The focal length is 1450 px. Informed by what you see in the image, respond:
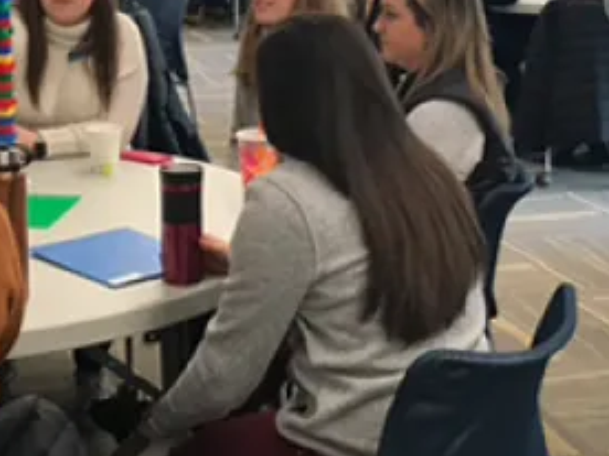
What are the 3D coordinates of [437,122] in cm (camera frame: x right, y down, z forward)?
(24, -19, 269)

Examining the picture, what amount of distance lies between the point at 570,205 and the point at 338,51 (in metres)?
3.81

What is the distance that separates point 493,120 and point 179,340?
0.73 m

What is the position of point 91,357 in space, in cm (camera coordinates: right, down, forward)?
(-53, 33, 359)

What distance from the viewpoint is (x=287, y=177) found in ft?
6.50

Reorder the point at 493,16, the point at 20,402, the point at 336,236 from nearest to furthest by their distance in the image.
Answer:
the point at 20,402
the point at 336,236
the point at 493,16

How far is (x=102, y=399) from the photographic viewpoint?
10.7 feet

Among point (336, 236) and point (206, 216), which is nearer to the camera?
point (336, 236)

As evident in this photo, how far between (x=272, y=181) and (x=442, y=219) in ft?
0.77

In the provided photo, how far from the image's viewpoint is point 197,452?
2.13m

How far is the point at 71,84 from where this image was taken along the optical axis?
11.2ft

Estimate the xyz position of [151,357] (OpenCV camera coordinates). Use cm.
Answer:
(-42, 35, 394)

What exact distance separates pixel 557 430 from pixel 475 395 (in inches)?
73.1

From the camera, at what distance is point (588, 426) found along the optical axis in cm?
357

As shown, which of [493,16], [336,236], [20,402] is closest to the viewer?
[20,402]

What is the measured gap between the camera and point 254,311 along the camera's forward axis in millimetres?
1989

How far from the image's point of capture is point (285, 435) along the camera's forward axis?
6.72 ft

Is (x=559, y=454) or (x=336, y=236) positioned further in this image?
(x=559, y=454)

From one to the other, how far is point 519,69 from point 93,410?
3.92m

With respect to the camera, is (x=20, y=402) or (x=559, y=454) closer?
(x=20, y=402)

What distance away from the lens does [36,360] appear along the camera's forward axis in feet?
12.5

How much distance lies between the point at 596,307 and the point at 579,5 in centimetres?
149

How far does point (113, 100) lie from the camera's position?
3.44 metres
